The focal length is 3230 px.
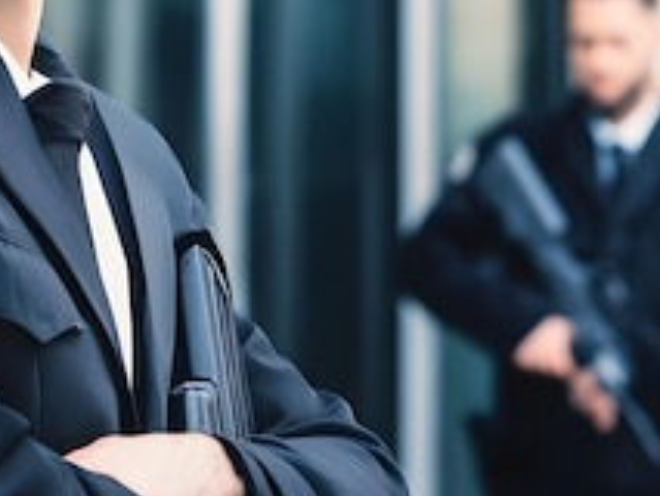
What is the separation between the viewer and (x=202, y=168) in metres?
9.30

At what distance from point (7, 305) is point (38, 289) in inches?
1.3

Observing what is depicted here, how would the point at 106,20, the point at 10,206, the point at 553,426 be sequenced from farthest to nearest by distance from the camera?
the point at 106,20 > the point at 553,426 > the point at 10,206

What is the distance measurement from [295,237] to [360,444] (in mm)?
6847

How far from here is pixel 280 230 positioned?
31.0ft

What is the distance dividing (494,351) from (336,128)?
11.2 feet

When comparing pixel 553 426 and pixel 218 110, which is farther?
pixel 218 110

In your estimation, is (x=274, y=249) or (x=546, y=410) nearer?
(x=546, y=410)

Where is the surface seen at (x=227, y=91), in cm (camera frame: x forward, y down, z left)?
(936, -45, 30)

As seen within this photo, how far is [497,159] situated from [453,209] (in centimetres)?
17

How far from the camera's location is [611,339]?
6166 mm

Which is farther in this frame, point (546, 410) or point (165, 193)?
point (546, 410)

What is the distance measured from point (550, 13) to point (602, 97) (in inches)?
136

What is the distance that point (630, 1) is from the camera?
6161 mm

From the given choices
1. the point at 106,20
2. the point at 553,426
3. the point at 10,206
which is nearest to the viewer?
the point at 10,206

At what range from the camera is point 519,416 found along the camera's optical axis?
6225 millimetres

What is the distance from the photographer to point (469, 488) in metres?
9.80

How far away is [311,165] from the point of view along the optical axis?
31.1ft

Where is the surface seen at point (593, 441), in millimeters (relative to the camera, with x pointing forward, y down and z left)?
(6078, 363, -494)

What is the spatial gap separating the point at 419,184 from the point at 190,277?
7167 millimetres

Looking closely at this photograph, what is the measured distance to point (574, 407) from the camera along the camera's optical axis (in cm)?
611

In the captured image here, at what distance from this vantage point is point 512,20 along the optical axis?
969 centimetres

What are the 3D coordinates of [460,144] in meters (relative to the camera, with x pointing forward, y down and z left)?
(9.70, -0.31, -0.39)
